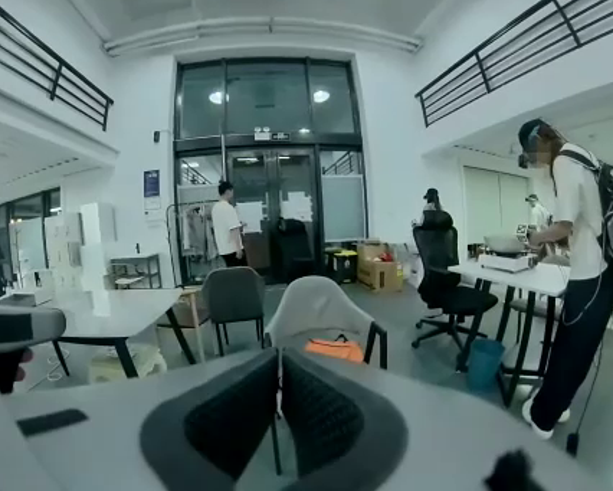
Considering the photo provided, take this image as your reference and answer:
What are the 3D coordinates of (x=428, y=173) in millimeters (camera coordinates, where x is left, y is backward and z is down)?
(-2392, -3918, -1389)

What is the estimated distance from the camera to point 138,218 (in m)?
2.989

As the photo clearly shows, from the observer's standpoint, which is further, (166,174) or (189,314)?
(166,174)

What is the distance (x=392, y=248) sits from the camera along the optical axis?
351.2 cm

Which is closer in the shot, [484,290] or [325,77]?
[484,290]

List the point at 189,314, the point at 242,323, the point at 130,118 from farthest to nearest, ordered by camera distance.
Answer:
1. the point at 130,118
2. the point at 242,323
3. the point at 189,314

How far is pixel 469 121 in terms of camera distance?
2.691m

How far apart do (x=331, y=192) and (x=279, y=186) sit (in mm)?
952

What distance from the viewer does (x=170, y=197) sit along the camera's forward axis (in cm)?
316.4

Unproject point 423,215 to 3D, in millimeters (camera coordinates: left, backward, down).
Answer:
(-1062, -1865, -269)

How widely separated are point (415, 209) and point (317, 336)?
3.139m

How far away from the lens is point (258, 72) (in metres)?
3.528

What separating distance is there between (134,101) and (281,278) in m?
4.244

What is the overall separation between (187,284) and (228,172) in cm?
212.0

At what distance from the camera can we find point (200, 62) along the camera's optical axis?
324.0cm

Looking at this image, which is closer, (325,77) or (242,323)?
(242,323)

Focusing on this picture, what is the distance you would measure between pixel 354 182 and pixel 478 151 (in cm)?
322.5

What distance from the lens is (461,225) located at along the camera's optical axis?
418.8cm

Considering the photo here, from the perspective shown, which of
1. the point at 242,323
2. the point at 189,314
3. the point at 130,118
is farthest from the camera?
the point at 130,118

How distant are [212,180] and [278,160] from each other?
122.8 cm

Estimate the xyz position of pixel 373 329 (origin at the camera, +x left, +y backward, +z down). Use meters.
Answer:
(-0.298, -0.917, 0.365)

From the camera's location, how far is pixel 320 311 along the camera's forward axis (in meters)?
1.073

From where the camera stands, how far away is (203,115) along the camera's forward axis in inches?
134.04
